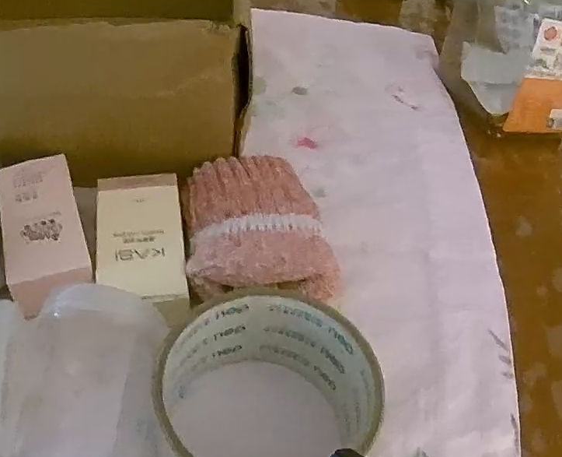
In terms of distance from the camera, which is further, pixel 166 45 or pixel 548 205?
pixel 548 205

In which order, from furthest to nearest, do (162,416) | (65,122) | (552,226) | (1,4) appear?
1. (1,4)
2. (552,226)
3. (65,122)
4. (162,416)

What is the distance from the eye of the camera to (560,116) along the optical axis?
1.275ft

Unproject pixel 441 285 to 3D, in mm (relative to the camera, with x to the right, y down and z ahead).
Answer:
(87, 27, 300)

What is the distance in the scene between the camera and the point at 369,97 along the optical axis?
409 millimetres

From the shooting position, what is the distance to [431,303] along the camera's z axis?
0.954 ft

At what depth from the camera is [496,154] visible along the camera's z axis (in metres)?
0.393

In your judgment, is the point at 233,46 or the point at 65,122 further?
the point at 65,122

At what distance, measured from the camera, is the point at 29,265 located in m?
0.239

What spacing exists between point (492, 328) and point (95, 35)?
9.36 inches

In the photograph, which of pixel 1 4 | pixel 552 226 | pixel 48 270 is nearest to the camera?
pixel 48 270

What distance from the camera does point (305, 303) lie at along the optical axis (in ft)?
0.729

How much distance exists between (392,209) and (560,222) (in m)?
0.128

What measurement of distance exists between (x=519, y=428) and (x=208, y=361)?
0.154 m

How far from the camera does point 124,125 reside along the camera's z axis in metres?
0.277

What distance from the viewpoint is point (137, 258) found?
0.837 ft

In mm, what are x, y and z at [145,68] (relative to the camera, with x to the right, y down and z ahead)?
(-58, -74, 253)

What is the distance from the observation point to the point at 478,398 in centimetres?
25.7

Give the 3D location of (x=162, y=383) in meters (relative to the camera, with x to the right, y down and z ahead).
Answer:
(-0.041, 0.054, 0.193)

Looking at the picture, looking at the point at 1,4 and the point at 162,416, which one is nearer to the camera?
the point at 162,416

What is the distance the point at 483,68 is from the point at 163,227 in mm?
272

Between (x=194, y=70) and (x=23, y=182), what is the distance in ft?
0.341

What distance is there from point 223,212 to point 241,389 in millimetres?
82
